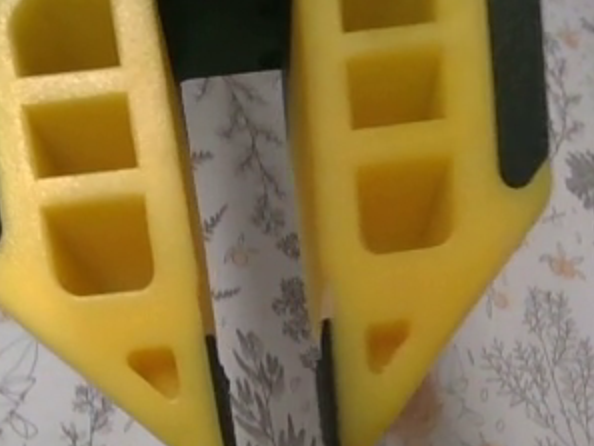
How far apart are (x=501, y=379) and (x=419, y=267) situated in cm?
30.7

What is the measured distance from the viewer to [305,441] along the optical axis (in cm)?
31.0

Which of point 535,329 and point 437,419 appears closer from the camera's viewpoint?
point 437,419

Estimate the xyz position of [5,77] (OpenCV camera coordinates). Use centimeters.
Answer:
(-3.1, -1.5, 8.2)

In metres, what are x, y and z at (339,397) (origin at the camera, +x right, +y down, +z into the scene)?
(0.005, 0.019, 0.084)

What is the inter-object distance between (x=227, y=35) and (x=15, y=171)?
2.53 inches

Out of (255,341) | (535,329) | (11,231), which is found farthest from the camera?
(535,329)

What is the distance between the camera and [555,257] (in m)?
0.43

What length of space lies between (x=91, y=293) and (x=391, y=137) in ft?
0.13

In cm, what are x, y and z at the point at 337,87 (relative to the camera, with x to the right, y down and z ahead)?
(0.4, -1.4, 8.5)

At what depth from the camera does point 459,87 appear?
0.282ft

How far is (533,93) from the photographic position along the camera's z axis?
86 millimetres

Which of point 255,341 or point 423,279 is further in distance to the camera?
point 255,341

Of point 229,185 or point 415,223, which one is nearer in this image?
point 415,223

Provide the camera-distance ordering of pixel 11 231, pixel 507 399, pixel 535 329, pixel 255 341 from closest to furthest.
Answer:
pixel 11 231 < pixel 255 341 < pixel 507 399 < pixel 535 329

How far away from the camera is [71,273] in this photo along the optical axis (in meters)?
0.09

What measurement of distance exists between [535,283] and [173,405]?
36.2 centimetres

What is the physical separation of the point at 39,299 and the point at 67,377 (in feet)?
0.71

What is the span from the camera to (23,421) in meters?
0.27

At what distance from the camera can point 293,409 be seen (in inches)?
12.44

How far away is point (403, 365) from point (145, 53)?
4.3 cm

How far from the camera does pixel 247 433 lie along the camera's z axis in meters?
0.30

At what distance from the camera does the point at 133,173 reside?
3.27 inches
